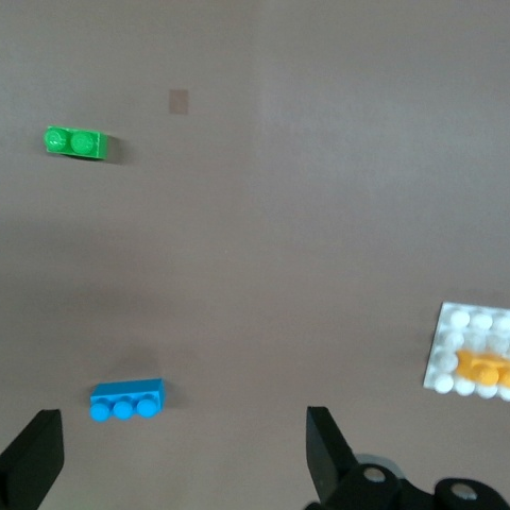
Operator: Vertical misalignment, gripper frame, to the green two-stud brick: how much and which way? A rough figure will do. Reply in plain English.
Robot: That's 7 inches up, gripper frame.
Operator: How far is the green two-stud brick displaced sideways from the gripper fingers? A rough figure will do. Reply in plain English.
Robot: Maybe 6 inches to the left.
